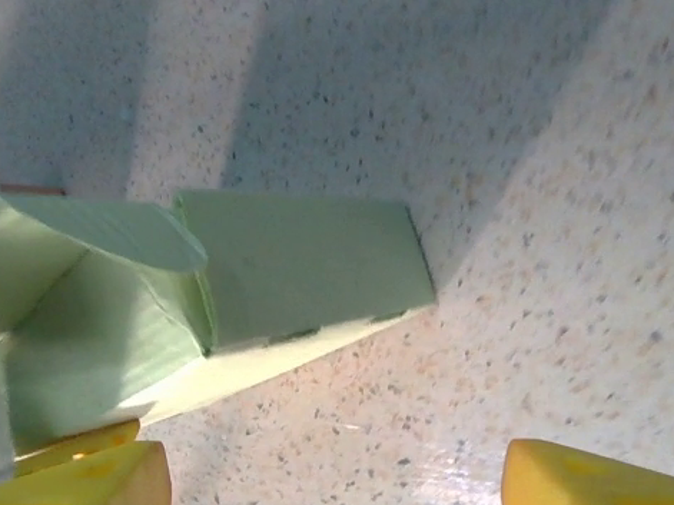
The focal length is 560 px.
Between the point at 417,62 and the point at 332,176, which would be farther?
the point at 332,176

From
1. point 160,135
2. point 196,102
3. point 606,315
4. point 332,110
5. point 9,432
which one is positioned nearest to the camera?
point 9,432

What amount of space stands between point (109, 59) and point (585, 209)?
0.938ft

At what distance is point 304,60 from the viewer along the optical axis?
23.9 centimetres

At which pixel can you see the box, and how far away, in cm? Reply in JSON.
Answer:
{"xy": [296, 273], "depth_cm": 15.4}

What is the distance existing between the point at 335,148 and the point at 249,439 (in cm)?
14.7

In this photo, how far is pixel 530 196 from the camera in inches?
7.19

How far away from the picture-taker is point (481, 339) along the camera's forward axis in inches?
7.67

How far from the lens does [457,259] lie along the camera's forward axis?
0.199 m

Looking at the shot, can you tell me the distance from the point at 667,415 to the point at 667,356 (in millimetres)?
17

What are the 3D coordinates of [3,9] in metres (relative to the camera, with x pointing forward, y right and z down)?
(0.425, -0.256, -0.187)

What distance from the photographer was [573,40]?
173 millimetres

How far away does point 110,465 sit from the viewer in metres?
0.080

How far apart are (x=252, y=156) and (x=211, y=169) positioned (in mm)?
30

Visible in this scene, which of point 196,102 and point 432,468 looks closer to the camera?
point 432,468

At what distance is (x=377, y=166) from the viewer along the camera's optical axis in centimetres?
21.9

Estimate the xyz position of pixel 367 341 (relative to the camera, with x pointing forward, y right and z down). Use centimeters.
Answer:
(22.5, 1.2, 3.6)

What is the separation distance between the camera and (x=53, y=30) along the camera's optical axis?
1.234 ft
